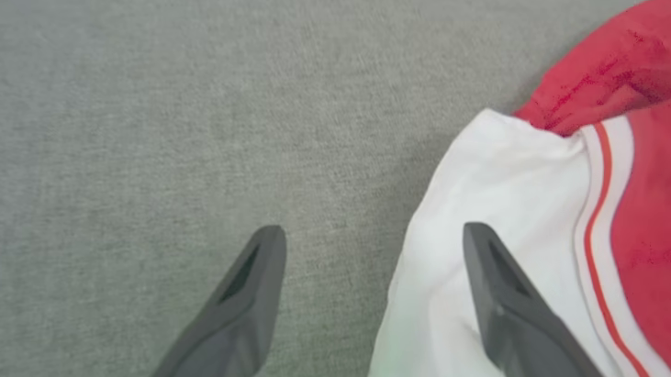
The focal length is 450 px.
Checking point (91, 262) against point (217, 356), the farther from the camera turns out to be point (91, 262).
Between point (56, 83) and point (316, 282), the one lying at greater depth is point (56, 83).
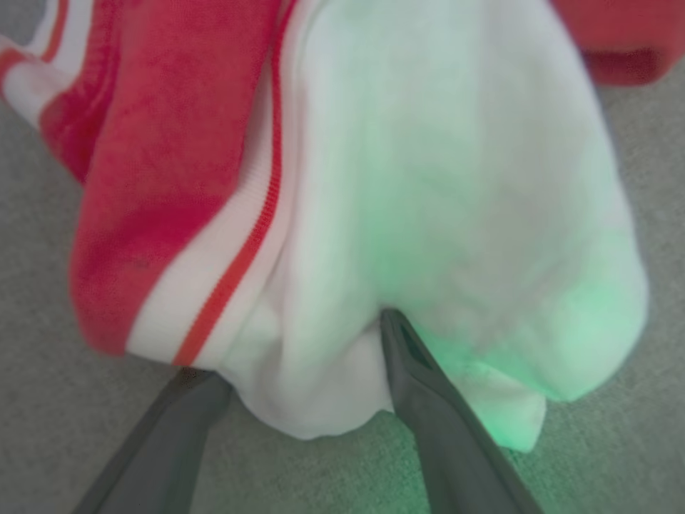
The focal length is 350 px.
Checking point (39, 341) against point (633, 463), the farther from the camera turns out to be point (633, 463).
Between point (40, 483) and point (615, 432), the one lying at greater depth is point (615, 432).
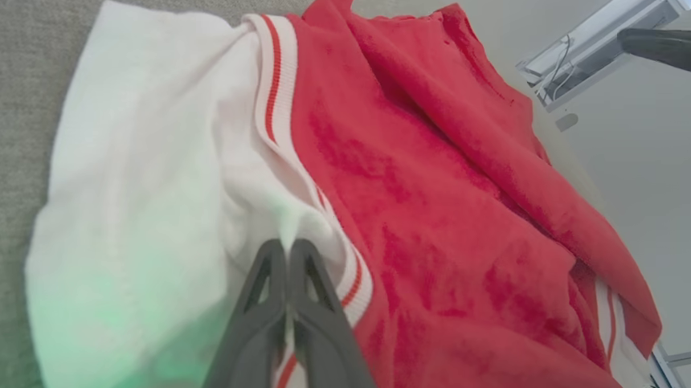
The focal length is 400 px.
Checking point (34, 211) against point (472, 239), the farther from the camera turns out to be point (472, 239).
Between point (363, 177) and point (543, 277), the one lying at greater depth is point (543, 277).
